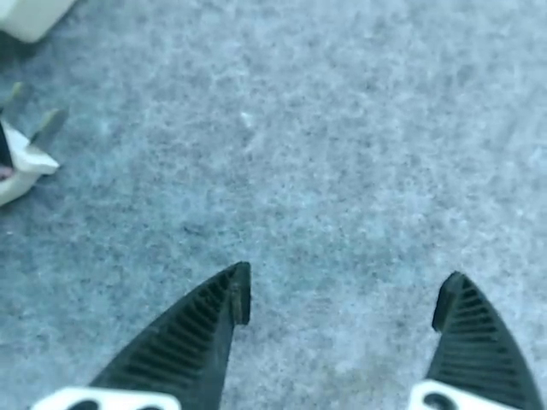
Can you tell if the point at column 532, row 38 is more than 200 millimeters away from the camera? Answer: No
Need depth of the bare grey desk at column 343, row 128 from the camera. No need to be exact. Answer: 12 centimeters
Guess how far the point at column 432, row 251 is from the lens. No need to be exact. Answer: 13 centimeters
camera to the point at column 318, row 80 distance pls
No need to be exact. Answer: 12 centimeters
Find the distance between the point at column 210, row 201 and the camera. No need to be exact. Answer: 12 centimeters
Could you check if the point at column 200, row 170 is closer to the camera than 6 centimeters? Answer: No
